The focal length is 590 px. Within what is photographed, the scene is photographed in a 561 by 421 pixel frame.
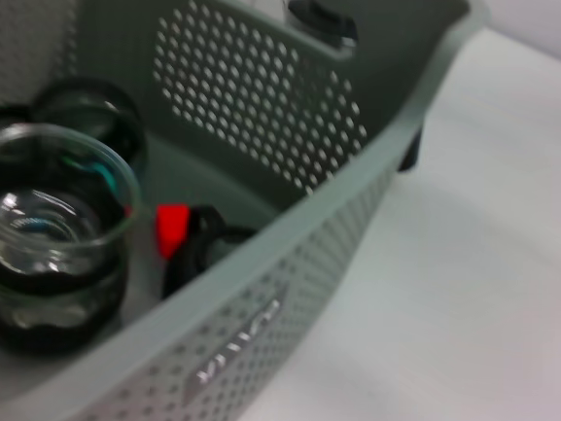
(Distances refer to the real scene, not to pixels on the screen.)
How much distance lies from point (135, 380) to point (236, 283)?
0.037 meters

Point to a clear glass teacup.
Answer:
(46, 232)

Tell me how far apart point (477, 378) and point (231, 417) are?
16.3cm

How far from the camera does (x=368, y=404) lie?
1.062 ft

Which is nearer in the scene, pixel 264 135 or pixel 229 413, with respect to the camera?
pixel 229 413

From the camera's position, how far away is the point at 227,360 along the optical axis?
21.1 cm

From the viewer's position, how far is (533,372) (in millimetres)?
368

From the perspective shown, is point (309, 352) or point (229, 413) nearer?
point (229, 413)

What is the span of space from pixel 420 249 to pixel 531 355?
0.326 ft

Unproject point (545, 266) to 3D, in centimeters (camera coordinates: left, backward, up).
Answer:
(-19.7, -44.9, -4.2)

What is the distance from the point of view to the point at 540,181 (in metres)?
0.541

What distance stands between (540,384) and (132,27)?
34.6 cm

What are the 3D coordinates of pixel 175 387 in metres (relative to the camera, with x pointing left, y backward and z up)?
(0.033, -0.185, -0.055)

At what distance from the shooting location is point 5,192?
28.1 centimetres

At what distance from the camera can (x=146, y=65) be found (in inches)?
16.50

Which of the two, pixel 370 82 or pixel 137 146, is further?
pixel 137 146

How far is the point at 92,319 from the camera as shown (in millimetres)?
297

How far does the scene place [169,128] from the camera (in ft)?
1.443

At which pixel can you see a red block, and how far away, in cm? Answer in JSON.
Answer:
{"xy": [169, 229], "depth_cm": 36.2}
